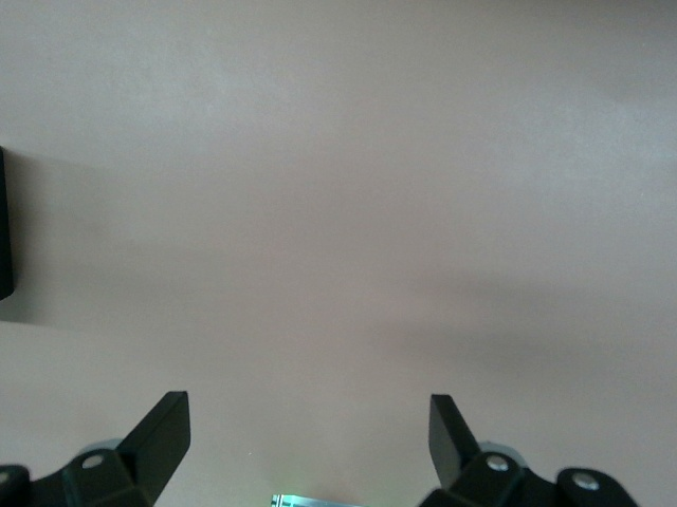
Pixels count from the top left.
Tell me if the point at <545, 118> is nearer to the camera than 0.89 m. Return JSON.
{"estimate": true}
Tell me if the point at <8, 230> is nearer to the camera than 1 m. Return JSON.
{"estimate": true}
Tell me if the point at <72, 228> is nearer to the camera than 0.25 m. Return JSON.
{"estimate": false}
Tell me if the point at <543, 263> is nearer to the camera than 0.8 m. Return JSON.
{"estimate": true}
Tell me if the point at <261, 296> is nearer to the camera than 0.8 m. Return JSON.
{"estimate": true}
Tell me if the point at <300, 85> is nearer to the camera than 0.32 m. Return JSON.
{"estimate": false}
